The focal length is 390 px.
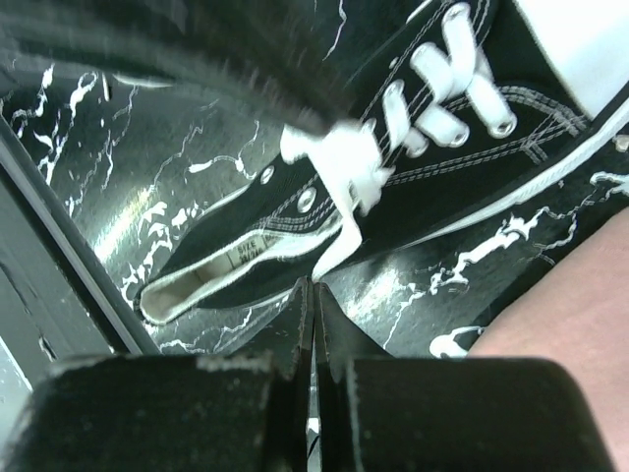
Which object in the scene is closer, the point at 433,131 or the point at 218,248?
the point at 433,131

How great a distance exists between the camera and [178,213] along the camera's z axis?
25.9cm

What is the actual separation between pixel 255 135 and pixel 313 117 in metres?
0.15

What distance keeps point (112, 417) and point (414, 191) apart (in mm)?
150

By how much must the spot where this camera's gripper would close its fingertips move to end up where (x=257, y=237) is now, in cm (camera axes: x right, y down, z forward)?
(-2.4, -2.1, 1.4)

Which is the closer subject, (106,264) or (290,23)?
(290,23)

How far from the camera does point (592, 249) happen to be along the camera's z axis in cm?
15.3

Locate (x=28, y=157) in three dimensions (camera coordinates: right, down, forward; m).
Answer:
(-0.240, -0.068, 0.314)

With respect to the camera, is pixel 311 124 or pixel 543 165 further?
pixel 543 165

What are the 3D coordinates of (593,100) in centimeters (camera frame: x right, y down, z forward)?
(9.5, -4.8, 13.2)

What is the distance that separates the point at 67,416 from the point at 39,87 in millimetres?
352

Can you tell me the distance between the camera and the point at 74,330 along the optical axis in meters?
0.32

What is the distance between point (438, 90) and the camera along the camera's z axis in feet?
0.44

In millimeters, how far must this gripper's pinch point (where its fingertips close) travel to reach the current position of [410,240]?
54

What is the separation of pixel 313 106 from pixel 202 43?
0.095 feet

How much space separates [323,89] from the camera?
7.9 cm

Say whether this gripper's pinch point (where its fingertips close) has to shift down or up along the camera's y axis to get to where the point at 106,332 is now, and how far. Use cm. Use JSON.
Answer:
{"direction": "down", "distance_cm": 5.6}

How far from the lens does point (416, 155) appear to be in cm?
15.7

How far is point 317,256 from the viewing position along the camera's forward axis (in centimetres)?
15.6

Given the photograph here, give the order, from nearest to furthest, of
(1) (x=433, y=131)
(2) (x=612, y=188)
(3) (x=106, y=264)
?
(1) (x=433, y=131) < (2) (x=612, y=188) < (3) (x=106, y=264)

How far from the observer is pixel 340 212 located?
13.8 cm

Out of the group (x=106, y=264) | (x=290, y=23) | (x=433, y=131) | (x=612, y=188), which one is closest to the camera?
(x=290, y=23)

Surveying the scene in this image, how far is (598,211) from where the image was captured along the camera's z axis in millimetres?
165

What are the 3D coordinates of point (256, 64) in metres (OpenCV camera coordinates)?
(-0.010, -0.029, 0.064)

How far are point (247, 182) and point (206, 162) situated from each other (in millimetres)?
32

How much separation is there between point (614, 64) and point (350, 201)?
98 millimetres

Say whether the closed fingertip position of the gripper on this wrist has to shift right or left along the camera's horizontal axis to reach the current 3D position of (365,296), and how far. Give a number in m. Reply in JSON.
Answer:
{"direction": "right", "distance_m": 0.028}
